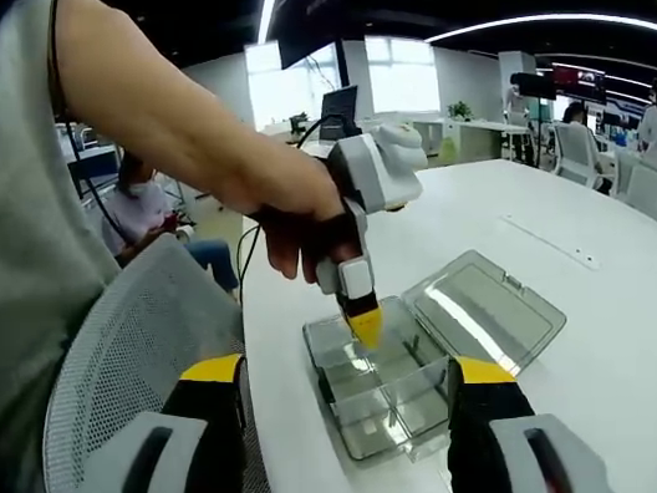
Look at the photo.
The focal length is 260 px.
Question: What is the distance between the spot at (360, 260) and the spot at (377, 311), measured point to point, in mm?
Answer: They're about 53 millimeters apart.

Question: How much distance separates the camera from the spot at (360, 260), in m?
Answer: The spot at (360, 260) sits about 0.194 meters away.

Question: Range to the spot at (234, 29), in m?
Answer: About 2.570 meters from the camera.

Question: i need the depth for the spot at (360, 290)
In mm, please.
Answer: 201 millimeters or so.

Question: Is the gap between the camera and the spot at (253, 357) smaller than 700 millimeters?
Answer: yes

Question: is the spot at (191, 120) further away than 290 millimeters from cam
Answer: no

